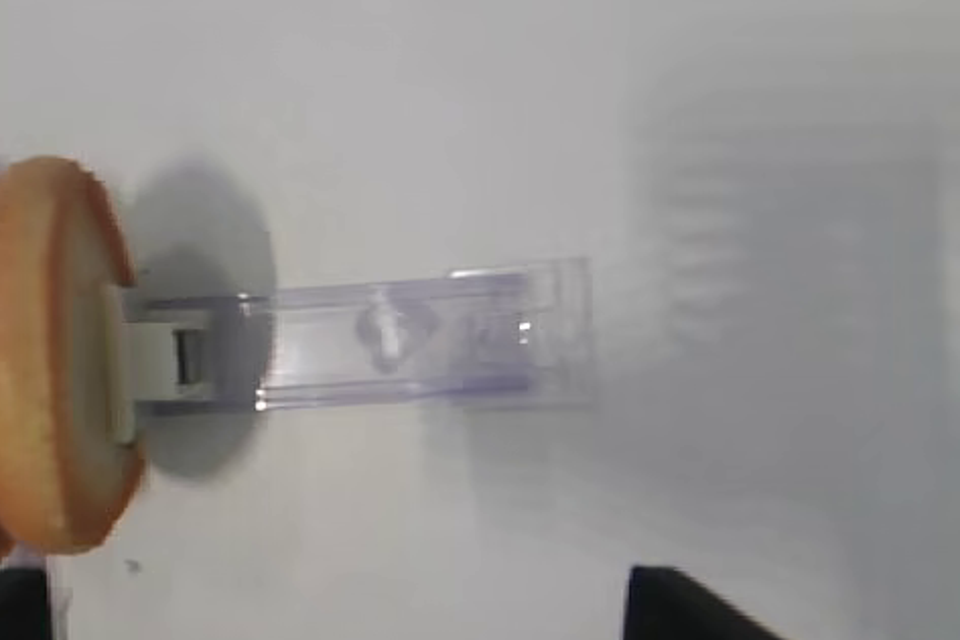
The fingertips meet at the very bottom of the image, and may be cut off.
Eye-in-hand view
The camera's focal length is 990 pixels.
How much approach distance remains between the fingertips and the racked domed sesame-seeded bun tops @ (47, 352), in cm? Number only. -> 8.3
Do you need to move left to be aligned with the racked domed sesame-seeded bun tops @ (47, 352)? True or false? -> true
